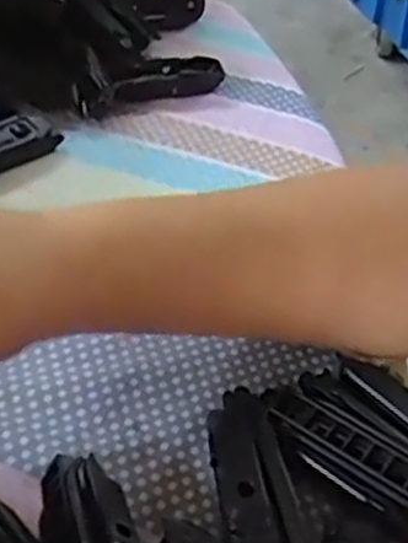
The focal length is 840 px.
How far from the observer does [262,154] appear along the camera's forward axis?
42.9cm

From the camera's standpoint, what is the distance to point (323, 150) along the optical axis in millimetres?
436

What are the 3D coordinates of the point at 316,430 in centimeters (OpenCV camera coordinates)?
(3.9, 5.5, 29.4)

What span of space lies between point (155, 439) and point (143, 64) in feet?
0.77

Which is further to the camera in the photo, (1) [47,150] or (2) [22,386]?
(1) [47,150]

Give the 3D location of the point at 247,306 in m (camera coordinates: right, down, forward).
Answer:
(0.015, 0.012, 0.286)

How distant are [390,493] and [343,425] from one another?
0.03m

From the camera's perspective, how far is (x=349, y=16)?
2.09 meters

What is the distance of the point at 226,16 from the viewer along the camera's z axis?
1.746ft

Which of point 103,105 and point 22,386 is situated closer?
point 22,386

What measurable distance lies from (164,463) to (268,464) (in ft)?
0.13

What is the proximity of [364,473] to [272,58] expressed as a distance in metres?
0.29

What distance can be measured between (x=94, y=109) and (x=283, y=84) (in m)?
0.11

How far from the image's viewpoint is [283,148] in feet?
1.42

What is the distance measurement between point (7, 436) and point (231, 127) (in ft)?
0.69

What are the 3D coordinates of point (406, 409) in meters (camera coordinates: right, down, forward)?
(0.072, 0.049, 0.298)

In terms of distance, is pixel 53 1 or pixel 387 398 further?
pixel 53 1

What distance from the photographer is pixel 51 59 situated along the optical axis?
43.7 cm

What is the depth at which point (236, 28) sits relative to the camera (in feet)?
1.72

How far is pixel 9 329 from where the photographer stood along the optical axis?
0.23m

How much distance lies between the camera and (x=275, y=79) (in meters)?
0.48
